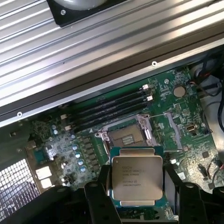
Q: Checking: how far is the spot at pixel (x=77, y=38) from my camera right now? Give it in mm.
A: 352 mm
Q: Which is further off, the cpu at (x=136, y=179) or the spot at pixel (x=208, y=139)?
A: the spot at pixel (x=208, y=139)
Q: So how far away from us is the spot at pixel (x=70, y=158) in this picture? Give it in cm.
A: 33.8 cm
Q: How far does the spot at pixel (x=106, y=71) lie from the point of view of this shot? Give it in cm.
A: 17.3 cm
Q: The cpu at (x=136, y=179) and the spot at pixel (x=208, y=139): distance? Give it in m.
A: 0.237 m
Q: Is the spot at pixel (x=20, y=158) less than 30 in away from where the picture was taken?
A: yes
